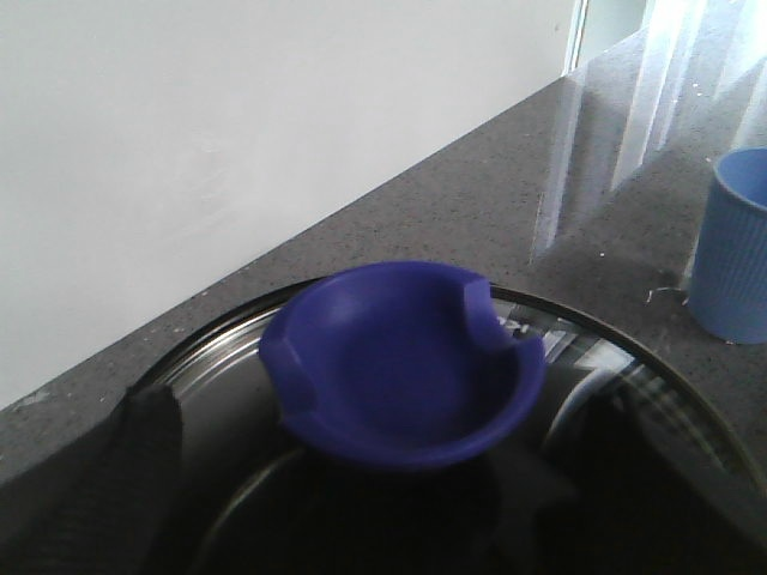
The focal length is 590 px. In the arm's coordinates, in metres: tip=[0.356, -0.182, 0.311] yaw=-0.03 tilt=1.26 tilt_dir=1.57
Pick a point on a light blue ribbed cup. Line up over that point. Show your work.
Light blue ribbed cup: pixel (728, 282)
Going straight down, the gripper lands at: (383, 443)
Offset right in the picture ≈ 0.199 m
Offset up in the picture ≈ 0.199 m
Picture right, in the arm's axes = (cos(yaw), sin(yaw)) = (cos(-0.03), sin(-0.03)) = (1.000, -0.030)
Picture up, in the arm's axes = (-sin(yaw), cos(yaw)) = (0.030, 1.000)
Move = offset right × picture right + offset up × picture up = 0.199 × (1.000, -0.030) + 0.199 × (0.030, 1.000) = (0.205, 0.193) m
Target = tip + move = (0.356, -0.182) + (0.205, 0.193) = (0.561, 0.011) m
Length of the move = √(0.205² + 0.193²) = 0.282 m
Lined up before the move (within 0.02 m)? 0.282 ≥ 0.02, so no
